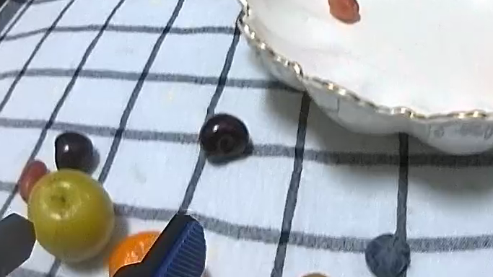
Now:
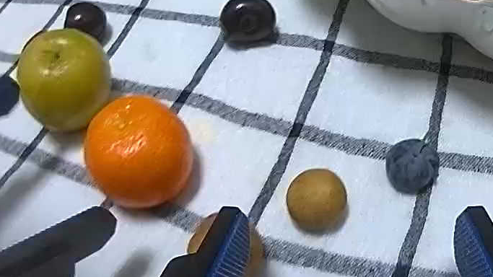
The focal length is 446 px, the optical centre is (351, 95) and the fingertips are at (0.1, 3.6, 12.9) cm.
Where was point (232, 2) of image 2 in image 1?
[208, 124]
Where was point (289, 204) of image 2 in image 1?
out of view
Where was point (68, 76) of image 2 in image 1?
[78, 218]
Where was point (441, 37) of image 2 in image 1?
[397, 135]
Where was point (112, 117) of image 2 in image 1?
[129, 255]
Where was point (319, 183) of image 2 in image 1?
out of view
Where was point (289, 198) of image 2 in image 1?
out of view
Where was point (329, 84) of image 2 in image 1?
[305, 189]
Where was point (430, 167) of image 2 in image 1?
[402, 257]
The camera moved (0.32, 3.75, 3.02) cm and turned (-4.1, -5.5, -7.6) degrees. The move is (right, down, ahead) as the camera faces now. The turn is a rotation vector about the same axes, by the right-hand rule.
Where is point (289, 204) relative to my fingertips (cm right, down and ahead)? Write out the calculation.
In image 1: out of view, so can't triangulate
Estimated depth ≈ 15.7 cm
Right of the camera = (x − centre x) × depth ÷ focal length = (289 − 351) × 15.7 ÷ 446 = -2.2 cm
Down from the camera = (y − centre y) × depth ÷ focal length = (204 − 95) × 15.7 ÷ 446 = 3.8 cm
From the fingertips = (right, down, depth) − fingertips = (-2.2, 3.8, 15.7) − (0.1, 3.6, 12.9) = (-2.3, 0.2, 2.8) cm
Would the fingertips close on that exact spot? no
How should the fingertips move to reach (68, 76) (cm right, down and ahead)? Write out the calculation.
In image 1: (78, 218)
Lens distortion: too large to triangulate
Estimated depth ≈ 16.4 cm
Right of the camera ≈ -12.2 cm
Down from the camera ≈ -0.8 cm
From the fingertips = (right, down, depth) − fingertips = (-12.2, -0.8, 16.4) − (0.1, 3.6, 12.9) = (-12.3, -4.4, 3.5) cm
Would the fingertips close on that exact spot? no
